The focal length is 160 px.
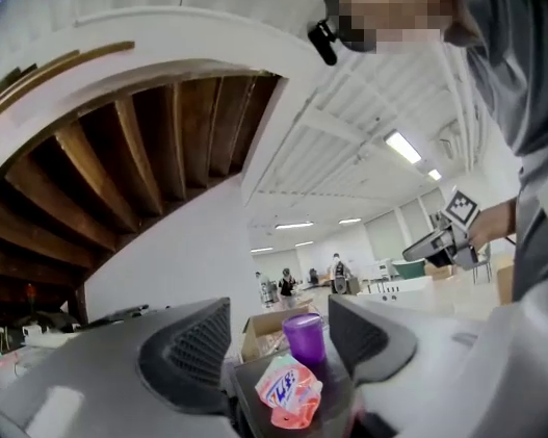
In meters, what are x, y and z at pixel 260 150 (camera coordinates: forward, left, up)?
(1.464, 0.132, 0.673)

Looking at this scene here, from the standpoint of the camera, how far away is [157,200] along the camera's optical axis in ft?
3.755

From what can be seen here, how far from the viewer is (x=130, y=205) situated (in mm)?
1027

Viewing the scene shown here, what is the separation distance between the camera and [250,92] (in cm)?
90.9

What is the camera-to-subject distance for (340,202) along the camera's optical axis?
3.752 m

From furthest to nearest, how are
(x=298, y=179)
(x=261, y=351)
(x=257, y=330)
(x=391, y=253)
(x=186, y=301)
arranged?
(x=391, y=253) → (x=298, y=179) → (x=186, y=301) → (x=257, y=330) → (x=261, y=351)

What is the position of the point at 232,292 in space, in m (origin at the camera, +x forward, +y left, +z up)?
(1.422, 0.409, -0.723)

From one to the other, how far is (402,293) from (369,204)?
9.451ft

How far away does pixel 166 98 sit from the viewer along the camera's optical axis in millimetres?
567

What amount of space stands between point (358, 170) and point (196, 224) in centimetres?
265.2

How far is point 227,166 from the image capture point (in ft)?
5.294

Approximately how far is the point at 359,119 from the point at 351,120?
96mm

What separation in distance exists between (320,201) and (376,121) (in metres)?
2.115

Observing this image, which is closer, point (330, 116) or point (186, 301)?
point (186, 301)

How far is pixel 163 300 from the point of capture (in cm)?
111.1

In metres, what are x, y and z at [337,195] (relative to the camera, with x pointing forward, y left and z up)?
(3.366, -1.425, 0.543)

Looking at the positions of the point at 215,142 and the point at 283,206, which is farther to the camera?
the point at 283,206

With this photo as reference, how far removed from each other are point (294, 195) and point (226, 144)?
75.03 inches

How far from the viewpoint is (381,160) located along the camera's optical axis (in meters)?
2.316

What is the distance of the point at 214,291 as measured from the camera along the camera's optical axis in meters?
1.345

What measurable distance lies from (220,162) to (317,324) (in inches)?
62.10

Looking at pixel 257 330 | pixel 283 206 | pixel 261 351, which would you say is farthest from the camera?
pixel 283 206

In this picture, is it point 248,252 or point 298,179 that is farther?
point 298,179
